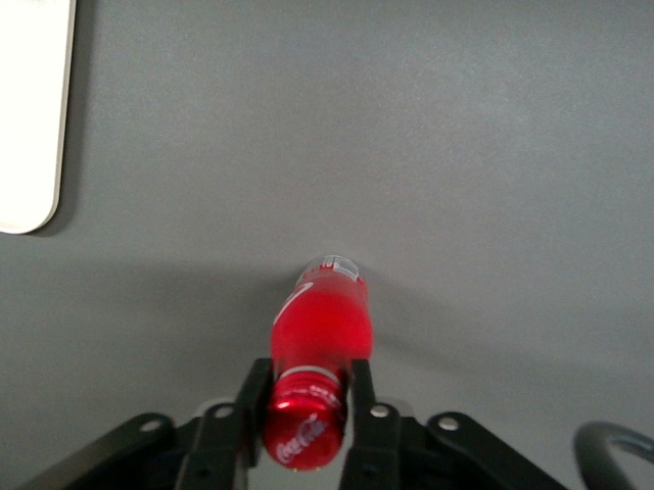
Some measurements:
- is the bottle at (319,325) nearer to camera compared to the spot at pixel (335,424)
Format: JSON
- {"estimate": false}
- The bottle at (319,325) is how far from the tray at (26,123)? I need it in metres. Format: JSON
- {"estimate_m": 0.273}
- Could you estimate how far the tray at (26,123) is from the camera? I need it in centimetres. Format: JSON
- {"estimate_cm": 28.1}
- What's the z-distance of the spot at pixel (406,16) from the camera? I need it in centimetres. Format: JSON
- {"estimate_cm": 26.8}
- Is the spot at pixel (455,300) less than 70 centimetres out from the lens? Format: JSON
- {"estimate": true}
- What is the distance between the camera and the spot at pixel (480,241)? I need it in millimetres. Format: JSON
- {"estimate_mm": 284}
